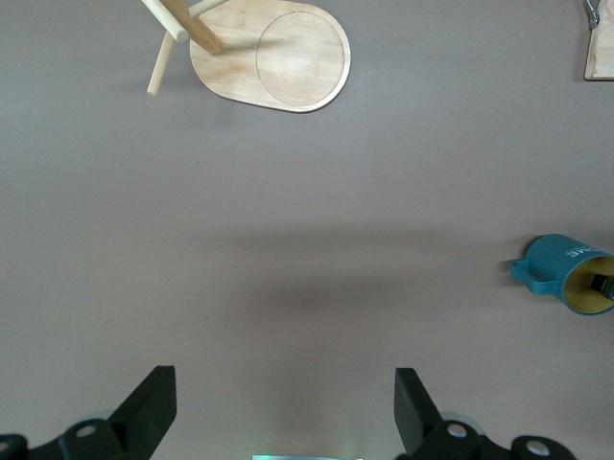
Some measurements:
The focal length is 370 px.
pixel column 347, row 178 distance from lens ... 53.4 cm
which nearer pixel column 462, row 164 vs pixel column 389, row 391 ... pixel column 462, row 164
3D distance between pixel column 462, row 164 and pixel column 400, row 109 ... 11.7 cm
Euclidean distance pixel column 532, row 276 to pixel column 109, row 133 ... 62.0 cm
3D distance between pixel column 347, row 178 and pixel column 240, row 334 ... 30.1 cm
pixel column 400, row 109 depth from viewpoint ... 50.9 cm
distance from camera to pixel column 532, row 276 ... 48.4 cm
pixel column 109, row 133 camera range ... 53.8 cm
